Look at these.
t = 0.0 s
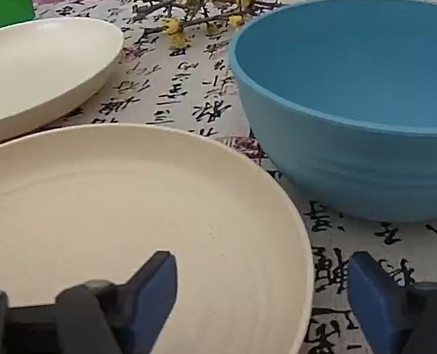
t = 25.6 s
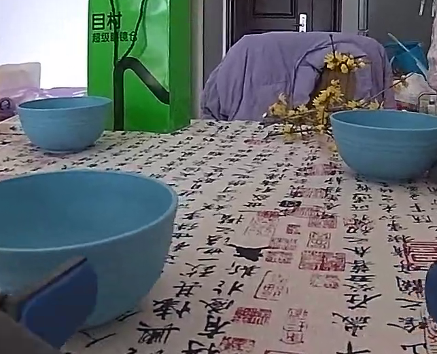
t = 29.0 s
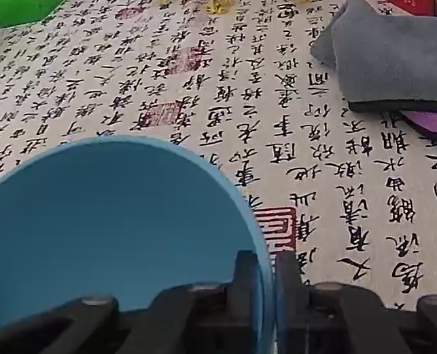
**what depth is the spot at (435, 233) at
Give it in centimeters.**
30.2

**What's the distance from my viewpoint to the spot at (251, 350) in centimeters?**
9.5

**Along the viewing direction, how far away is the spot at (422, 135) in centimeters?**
37.0

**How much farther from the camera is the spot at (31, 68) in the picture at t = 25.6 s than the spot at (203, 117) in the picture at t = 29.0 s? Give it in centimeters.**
55.3

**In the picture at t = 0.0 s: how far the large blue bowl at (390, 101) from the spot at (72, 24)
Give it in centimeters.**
28.2

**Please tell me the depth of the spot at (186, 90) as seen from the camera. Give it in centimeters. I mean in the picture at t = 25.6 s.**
93.7

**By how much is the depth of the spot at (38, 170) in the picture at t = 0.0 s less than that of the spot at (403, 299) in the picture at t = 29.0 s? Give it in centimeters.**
4.6

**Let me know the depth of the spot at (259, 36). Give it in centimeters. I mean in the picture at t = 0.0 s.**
24.0

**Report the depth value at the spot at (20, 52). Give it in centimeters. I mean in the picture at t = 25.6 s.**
330.9

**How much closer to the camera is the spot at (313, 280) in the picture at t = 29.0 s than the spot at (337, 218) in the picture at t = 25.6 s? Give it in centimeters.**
16.7

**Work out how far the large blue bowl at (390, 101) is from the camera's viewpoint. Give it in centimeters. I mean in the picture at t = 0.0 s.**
27.3

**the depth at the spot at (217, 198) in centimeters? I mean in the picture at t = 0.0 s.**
21.4

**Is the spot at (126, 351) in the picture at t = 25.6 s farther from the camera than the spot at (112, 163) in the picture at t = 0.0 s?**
yes

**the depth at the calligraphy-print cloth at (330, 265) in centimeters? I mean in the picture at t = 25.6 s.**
37.4

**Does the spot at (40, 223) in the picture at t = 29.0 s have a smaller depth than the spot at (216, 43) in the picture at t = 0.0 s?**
yes

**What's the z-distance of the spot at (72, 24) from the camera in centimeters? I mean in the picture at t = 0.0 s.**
41.6

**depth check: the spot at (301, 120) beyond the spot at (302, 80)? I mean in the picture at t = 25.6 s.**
no

